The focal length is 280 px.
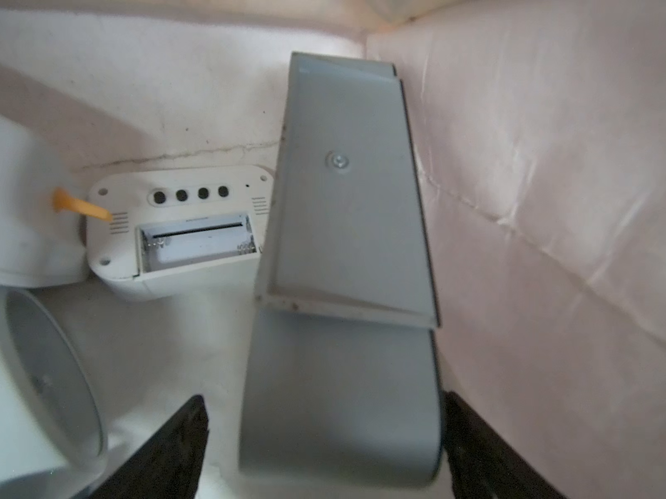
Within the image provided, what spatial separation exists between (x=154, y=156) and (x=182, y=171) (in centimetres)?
2.1

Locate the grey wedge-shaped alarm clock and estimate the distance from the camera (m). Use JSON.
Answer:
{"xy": [344, 216], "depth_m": 0.076}

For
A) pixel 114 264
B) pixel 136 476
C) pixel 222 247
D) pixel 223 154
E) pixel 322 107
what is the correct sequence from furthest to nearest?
pixel 223 154 → pixel 222 247 → pixel 114 264 → pixel 322 107 → pixel 136 476

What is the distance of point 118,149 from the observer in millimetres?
138

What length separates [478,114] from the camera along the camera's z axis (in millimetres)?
89

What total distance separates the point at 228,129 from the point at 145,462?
148 millimetres

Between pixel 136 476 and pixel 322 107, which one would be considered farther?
pixel 322 107

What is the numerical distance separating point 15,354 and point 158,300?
2.95 inches

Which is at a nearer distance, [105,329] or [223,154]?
[105,329]

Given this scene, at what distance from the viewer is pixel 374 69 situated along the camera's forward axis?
0.343 ft

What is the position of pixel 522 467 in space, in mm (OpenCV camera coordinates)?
(43, 47, 66)

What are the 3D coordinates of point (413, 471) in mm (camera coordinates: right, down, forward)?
(16, 41, 56)

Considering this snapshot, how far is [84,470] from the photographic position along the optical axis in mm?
83

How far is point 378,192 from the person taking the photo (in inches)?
3.20

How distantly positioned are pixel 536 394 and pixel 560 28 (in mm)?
87

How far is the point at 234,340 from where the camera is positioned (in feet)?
0.509

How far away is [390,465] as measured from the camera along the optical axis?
5.6cm

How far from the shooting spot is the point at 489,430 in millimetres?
77
